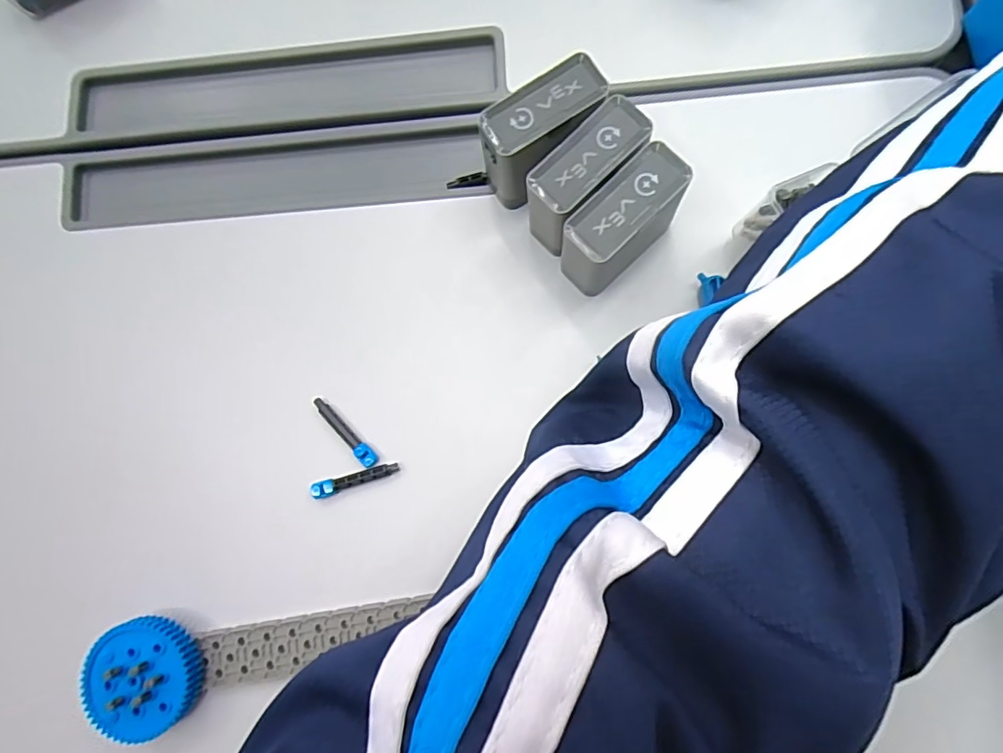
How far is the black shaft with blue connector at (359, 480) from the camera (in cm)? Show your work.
Edges: (310, 493), (400, 467)
True span ≈ 4.5 cm
Span in pixels = sqrt((400 - 310)^2 + (493 - 467)^2) = 94 px
Focal length ≈ 540 px
Distance from the camera = focal length * true span / span in pixels = 540 * 4.5 / 94 = 25.9 cm
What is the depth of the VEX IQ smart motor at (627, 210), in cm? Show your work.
Edges: (564, 274), (684, 161)
True span ≈ 7.4 cm
Span in pixels = sqrt((684 - 564)^2 + (274 - 161)^2) = 165 px
Distance from the camera = focal length * true span / span in pixels = 540 * 7.4 / 165 = 24.2 cm
